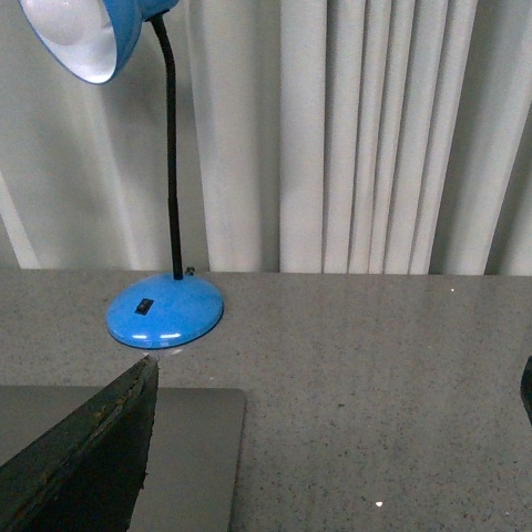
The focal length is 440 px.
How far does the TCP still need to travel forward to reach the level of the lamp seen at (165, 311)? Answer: 0.339 m
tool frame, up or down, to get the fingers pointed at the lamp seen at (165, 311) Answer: down
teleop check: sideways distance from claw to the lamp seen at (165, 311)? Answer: left by 0.161 m
